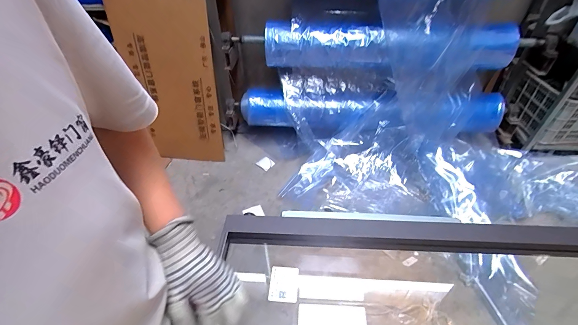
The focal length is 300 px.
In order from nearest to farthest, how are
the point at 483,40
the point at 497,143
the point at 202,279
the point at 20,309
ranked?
the point at 20,309
the point at 202,279
the point at 483,40
the point at 497,143

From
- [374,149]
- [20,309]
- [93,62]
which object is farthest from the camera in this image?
[374,149]

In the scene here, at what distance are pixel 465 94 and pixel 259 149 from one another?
1.244 meters

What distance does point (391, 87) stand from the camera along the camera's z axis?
1.609 metres

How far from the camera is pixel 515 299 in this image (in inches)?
48.90

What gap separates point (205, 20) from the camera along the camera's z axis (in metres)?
1.466

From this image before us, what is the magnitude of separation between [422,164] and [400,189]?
0.182 m

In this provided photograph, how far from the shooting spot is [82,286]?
0.655 ft

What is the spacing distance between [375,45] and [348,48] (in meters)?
0.130

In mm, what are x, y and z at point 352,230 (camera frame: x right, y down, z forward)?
(100, 108, 470)

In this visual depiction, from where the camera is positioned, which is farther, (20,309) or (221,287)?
(221,287)

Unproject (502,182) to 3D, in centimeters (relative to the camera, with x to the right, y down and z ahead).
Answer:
(122.0, 11.2, 169.8)

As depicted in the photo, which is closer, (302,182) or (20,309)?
(20,309)

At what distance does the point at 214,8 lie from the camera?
158.4cm

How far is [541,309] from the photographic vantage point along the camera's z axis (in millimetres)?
1199

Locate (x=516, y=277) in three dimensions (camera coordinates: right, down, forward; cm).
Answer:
(97.2, 49.2, 126.8)

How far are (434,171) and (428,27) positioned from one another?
73.0cm

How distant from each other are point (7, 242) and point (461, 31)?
1.634 meters

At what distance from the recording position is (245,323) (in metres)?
1.179

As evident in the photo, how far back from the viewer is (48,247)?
18.0 cm

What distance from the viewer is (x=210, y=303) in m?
0.340

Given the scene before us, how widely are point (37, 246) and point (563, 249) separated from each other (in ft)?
2.062

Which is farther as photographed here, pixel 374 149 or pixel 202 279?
pixel 374 149
